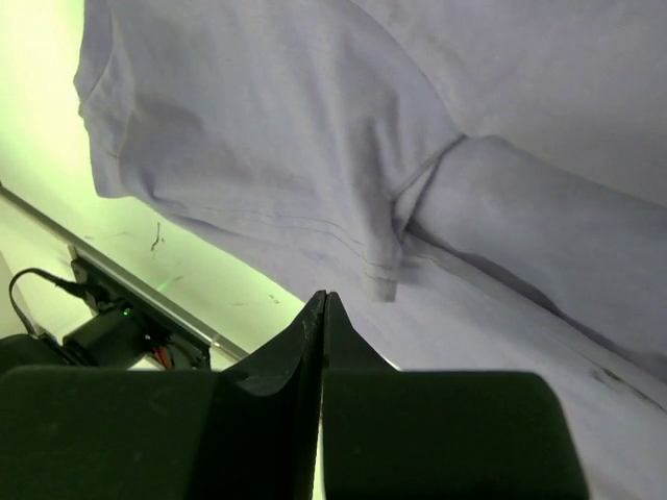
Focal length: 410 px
In this picture, how far from the camera is the spot at 396,64 (m)? ~0.167 m
Who's farther from the camera here, the spot at 223,270 or the sleeve hem at 380,276? the spot at 223,270
what's the real distance the sleeve hem at 380,276 to the lavender t-shirt at 261,115
Report lengths in m. ~0.106 m
From the camera's point of view, is the spot at 422,399 or the lavender t-shirt at 261,115 farther away? the lavender t-shirt at 261,115
